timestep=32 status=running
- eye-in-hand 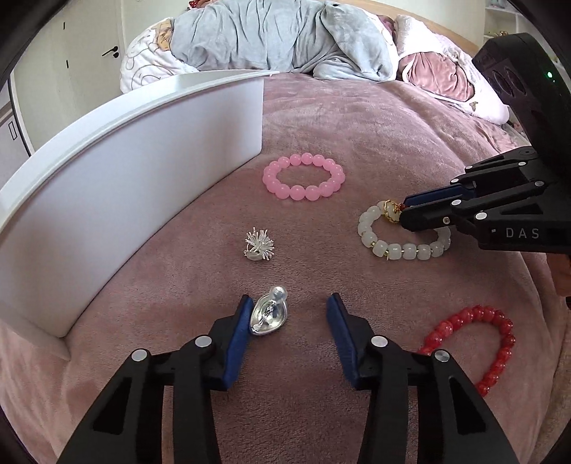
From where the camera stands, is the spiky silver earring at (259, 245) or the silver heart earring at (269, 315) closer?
Of the spiky silver earring at (259, 245) and the silver heart earring at (269, 315), the shallower in depth is the silver heart earring.
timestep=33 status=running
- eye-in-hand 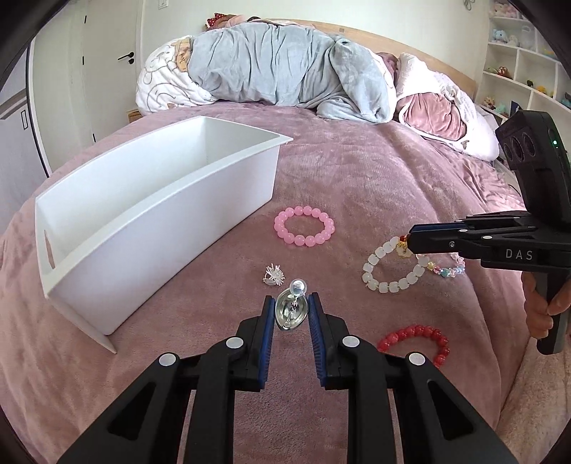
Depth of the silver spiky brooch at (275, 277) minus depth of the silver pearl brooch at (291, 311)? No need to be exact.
Along the viewing axis, the silver spiky brooch at (275, 277) lies beyond the silver pearl brooch at (291, 311) by 0.09 m.
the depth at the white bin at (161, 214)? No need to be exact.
Looking through the camera, the white bin at (161, 214) is about 0.15 m away.
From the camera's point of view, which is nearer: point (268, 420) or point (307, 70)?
Of point (268, 420) and point (307, 70), nearest the camera position is point (268, 420).
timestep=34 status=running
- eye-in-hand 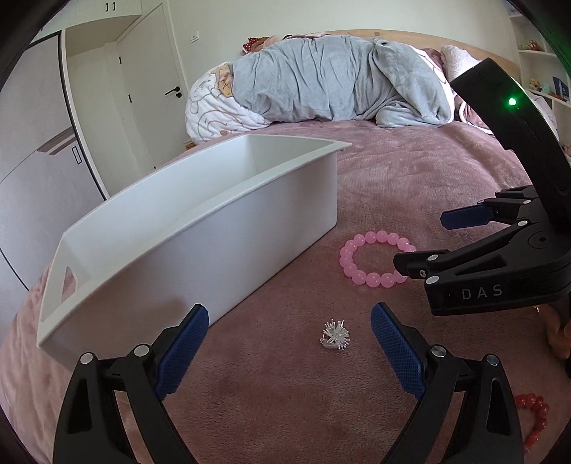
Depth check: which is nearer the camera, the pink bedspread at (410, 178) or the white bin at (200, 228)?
In the depth comparison of the pink bedspread at (410, 178) and the white bin at (200, 228), the closer one is the white bin.
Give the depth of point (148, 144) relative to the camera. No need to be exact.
The photo places point (148, 144) at a depth of 1.86 m.
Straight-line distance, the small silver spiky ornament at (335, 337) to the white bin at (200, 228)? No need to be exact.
Going straight from the small silver spiky ornament at (335, 337) to the white bin at (200, 228) covers 0.11 m.
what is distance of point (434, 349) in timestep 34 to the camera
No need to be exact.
The estimated depth of point (434, 349) in timestep 34 from the camera is 0.06 m.
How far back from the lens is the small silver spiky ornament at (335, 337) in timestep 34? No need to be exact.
The distance from the camera to the small silver spiky ornament at (335, 337) in timestep 34 is 0.13 m.
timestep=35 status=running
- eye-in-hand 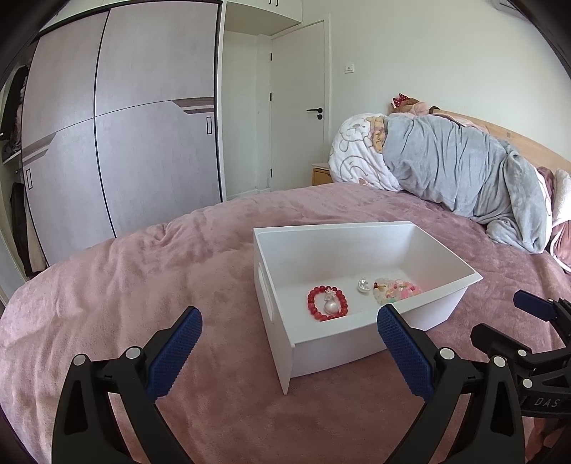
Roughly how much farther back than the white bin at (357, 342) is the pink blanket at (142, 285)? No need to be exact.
Along the optical axis, the pink blanket at (142, 285) is offset behind the white bin at (357, 342) by 0.12 m.
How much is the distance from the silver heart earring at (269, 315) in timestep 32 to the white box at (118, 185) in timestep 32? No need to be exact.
As the crow flies, the silver heart earring at (269, 315) in timestep 32 to the white box at (118, 185) in timestep 32 is 0.12 m.
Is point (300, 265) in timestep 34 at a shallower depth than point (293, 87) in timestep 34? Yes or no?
yes
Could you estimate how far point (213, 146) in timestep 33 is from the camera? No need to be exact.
Seen from the camera, point (213, 146) in timestep 33 lies at a depth of 0.32 m.
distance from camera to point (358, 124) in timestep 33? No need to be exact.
From the lens, point (358, 124) in timestep 33 is about 0.61 m away.
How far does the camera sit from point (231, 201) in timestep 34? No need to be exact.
In camera coordinates, point (231, 201) in timestep 34 has a depth of 0.12 m.
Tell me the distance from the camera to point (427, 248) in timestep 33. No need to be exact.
The photo places point (427, 248) in timestep 33 at a depth of 0.15 m.
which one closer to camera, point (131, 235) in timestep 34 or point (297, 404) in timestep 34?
Between point (131, 235) in timestep 34 and point (297, 404) in timestep 34, the one that comes first in depth is point (297, 404) in timestep 34.
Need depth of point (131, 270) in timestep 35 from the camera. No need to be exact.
From where the picture was taken, point (131, 270) in timestep 35 is about 0.33 m away.
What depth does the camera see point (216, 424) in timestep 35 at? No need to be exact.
Measured from the camera, point (216, 424) in timestep 35 is 0.15 m away.
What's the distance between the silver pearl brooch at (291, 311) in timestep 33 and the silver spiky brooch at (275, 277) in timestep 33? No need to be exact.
From the silver pearl brooch at (291, 311) in timestep 33 to the silver spiky brooch at (275, 277) in timestep 33 it is 0.09 m.
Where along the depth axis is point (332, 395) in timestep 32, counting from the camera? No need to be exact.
Looking through the camera, point (332, 395) in timestep 32 is about 0.08 m away.
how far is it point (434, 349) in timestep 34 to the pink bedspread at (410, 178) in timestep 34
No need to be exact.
The vector from point (434, 349) in timestep 34 to the pink bedspread at (410, 178) in timestep 34 has a length of 0.28 m.
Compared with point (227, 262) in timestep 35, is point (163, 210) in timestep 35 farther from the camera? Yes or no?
yes
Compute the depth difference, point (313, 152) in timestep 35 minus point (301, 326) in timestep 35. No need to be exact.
The distance from the camera to point (313, 152) in timestep 35 exceeds that to point (301, 326) in timestep 35 by 1.85 m.
